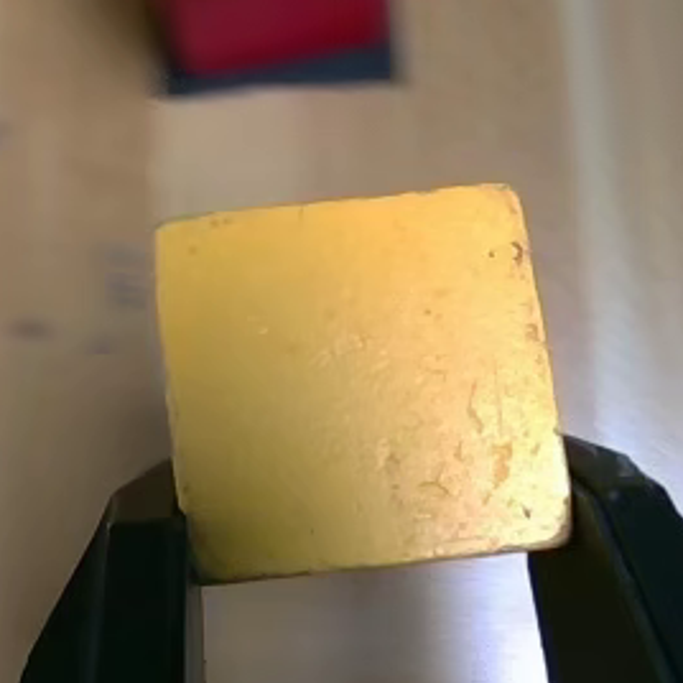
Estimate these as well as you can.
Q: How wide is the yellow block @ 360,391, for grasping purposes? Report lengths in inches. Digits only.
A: 1.6
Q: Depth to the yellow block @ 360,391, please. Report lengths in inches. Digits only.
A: 4.3
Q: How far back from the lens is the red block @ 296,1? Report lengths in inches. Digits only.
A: 7.4
